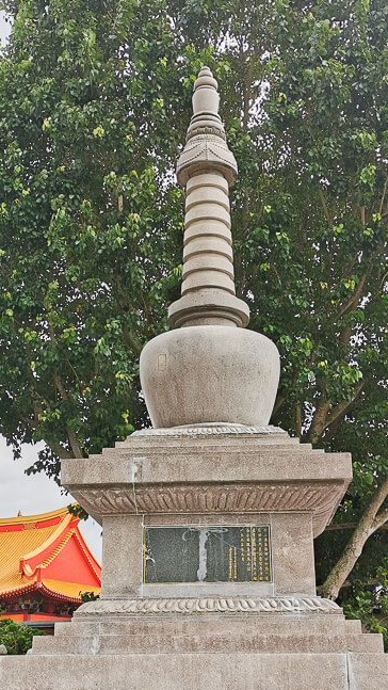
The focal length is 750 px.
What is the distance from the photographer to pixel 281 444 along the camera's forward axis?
18.6 ft

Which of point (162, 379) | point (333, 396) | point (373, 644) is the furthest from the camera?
point (333, 396)

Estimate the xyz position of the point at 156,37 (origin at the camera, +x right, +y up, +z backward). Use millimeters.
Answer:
(-632, 5135, -12927)

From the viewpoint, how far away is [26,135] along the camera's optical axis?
13.2m

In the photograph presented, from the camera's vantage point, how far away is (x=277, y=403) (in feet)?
40.1

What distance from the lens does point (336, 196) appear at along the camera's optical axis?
1272 centimetres

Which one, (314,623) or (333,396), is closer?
(314,623)

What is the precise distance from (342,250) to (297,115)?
7.79 feet

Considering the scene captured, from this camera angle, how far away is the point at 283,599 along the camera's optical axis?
5.23 metres

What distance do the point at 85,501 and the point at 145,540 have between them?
537mm

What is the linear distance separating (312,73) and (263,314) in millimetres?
3812

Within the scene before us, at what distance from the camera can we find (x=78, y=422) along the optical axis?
1120 cm

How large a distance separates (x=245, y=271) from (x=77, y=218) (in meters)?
2.96

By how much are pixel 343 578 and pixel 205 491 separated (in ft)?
24.2

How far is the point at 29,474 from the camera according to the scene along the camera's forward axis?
556 inches

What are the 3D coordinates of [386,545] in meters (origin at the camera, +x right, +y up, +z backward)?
(3.77, -3.92, -14.39)

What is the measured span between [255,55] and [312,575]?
1113 cm

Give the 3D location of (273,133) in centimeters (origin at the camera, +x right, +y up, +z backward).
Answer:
(143, 380, -1377)

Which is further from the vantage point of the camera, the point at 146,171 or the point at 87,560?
the point at 87,560

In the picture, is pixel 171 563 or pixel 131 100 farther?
pixel 131 100

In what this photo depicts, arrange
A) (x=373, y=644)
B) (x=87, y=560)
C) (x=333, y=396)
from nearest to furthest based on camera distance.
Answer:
1. (x=373, y=644)
2. (x=333, y=396)
3. (x=87, y=560)

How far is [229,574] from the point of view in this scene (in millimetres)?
5383

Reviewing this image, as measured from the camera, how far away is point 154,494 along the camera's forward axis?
5485mm
